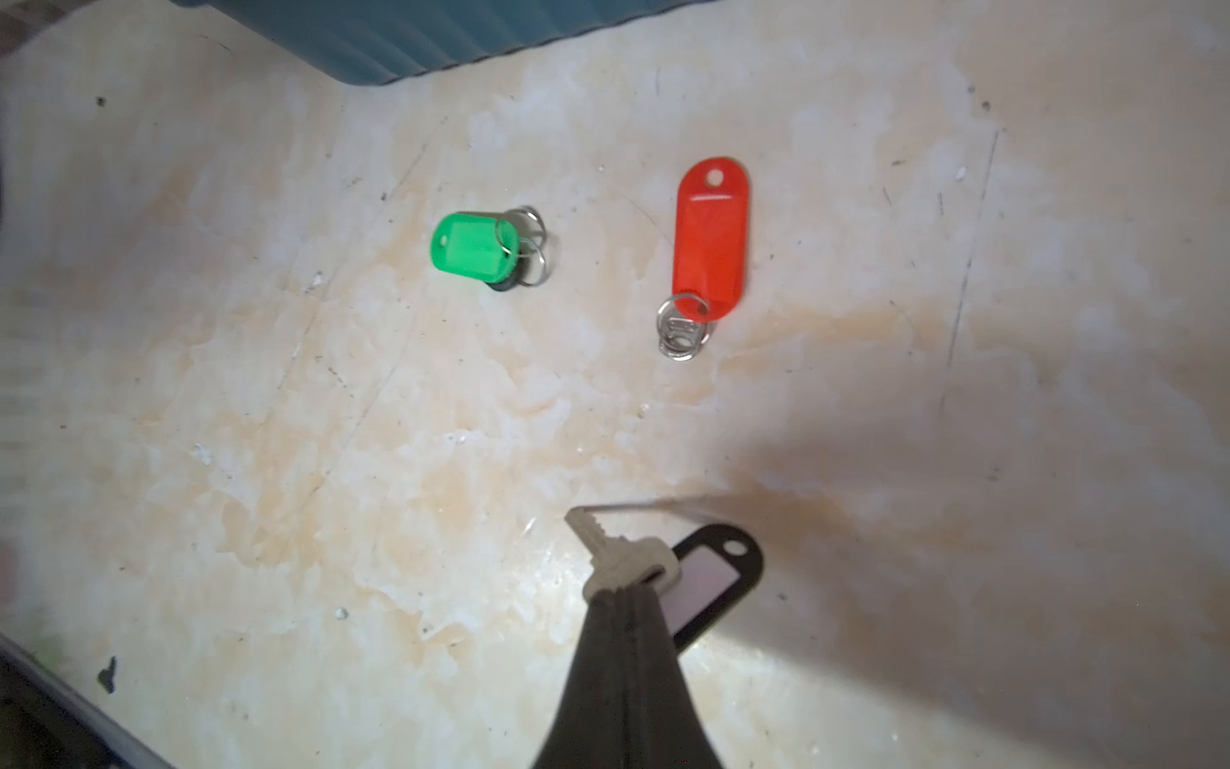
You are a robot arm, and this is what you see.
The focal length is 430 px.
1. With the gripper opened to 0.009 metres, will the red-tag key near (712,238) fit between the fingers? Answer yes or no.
no
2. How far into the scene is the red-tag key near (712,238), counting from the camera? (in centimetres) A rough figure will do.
~13 centimetres
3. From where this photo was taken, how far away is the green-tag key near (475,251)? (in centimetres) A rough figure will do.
~16 centimetres
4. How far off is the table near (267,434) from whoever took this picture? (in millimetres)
~214 millimetres
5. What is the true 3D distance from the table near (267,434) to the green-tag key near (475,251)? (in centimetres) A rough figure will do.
~15 centimetres
